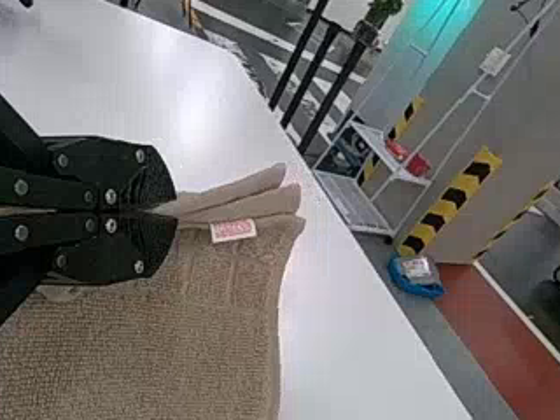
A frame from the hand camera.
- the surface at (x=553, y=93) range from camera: 1.77 m
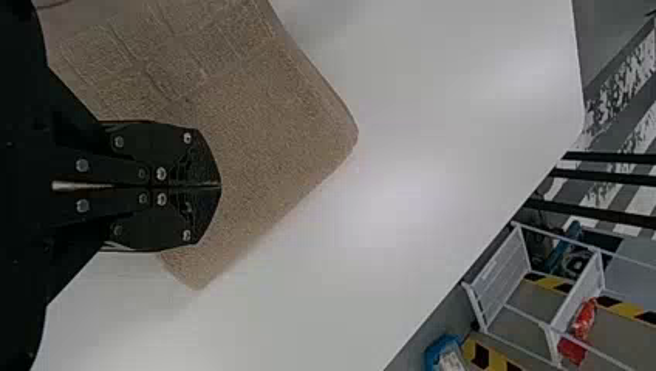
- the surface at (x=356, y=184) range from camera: 0.35 m
